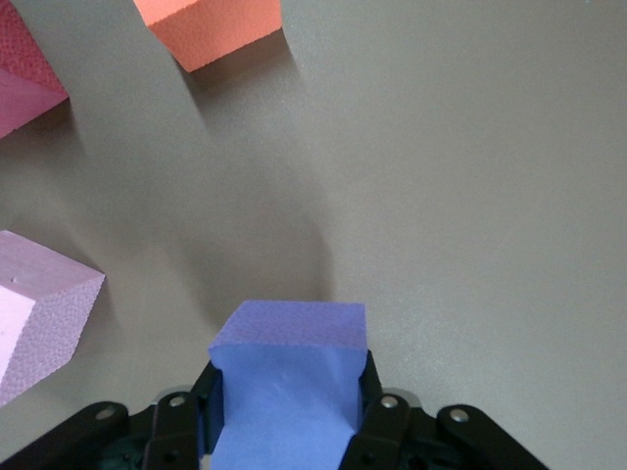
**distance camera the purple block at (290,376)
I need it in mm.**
Approx. 132 mm

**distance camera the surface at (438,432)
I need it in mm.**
Approx. 108 mm

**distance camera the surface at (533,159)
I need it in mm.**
Approx. 224 mm

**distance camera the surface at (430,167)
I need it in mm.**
Approx. 223 mm

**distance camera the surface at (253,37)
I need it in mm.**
Approx. 208 mm

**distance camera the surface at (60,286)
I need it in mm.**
Approx. 190 mm

